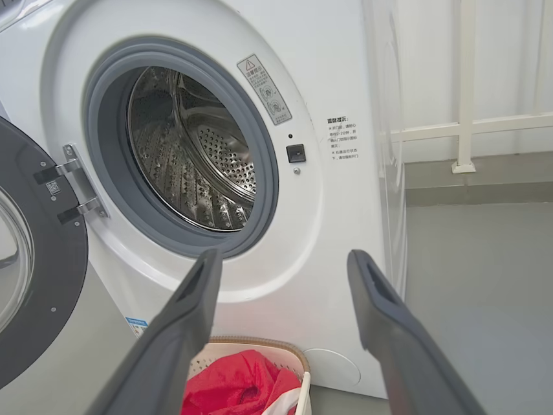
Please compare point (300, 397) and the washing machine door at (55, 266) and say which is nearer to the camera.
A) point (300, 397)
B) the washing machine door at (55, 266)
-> A
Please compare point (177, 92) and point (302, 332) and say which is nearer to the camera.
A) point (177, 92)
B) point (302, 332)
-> B
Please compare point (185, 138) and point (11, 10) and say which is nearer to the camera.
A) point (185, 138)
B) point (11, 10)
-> B
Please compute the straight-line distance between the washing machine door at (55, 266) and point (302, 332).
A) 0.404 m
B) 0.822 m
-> A
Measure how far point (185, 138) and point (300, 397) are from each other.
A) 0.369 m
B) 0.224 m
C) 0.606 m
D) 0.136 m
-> C
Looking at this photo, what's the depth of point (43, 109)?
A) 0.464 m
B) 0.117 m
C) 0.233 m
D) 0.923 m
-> A
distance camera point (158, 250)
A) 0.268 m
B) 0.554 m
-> B
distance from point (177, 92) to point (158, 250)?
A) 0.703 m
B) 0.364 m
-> B
